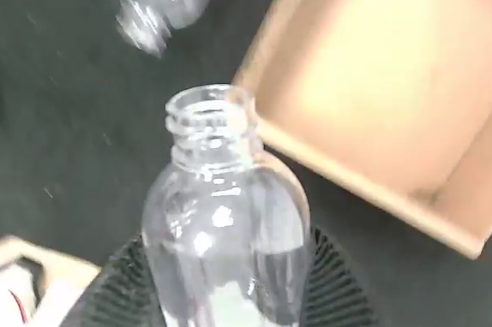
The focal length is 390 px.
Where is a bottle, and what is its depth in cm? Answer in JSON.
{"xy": [156, 6], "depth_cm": 19.6}
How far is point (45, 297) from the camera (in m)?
0.234
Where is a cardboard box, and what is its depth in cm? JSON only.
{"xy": [388, 85], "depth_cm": 23.1}
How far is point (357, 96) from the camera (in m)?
0.229
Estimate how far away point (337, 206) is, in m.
0.247
